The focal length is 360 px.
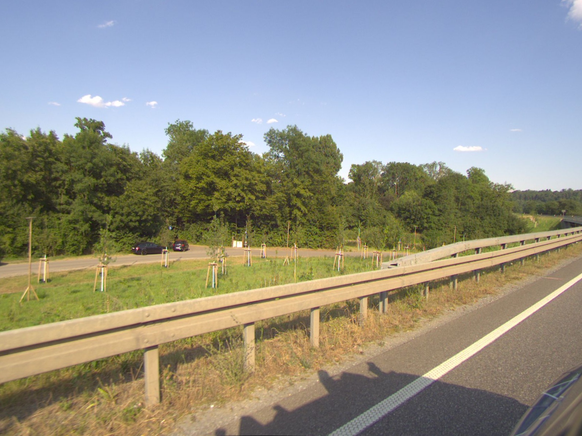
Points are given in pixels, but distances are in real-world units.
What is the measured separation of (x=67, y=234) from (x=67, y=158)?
8.61 m

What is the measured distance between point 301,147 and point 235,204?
15.1 meters

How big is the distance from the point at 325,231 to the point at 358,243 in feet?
30.4

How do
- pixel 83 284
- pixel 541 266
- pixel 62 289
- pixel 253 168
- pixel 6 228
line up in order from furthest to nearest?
pixel 253 168 > pixel 6 228 > pixel 83 284 > pixel 62 289 > pixel 541 266

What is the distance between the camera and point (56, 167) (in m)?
37.2

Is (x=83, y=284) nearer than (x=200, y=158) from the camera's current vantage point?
Yes

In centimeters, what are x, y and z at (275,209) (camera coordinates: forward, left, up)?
(5333, 243, 121)

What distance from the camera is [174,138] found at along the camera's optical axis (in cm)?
5851

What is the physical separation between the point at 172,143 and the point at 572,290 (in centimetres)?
5794

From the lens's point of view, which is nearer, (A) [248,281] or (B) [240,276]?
(A) [248,281]

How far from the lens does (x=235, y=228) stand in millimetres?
56101

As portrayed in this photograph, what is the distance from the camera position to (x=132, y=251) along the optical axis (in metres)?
44.1

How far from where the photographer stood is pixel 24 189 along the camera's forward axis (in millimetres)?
37267

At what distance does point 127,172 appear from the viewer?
4703 cm

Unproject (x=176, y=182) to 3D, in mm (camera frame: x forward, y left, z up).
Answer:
(56456, 18277, 5456)

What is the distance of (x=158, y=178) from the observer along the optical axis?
57.1 metres

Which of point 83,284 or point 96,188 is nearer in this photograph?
point 83,284

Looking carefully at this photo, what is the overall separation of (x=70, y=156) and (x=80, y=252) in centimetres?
1048

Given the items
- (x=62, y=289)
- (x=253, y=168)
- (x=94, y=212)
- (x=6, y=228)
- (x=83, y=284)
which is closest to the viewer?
(x=62, y=289)

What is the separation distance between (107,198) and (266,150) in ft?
96.2

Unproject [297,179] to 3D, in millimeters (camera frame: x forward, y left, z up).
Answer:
(56463, -862, 5818)

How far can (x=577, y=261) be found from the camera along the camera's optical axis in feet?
41.4

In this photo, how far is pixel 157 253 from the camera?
144 ft
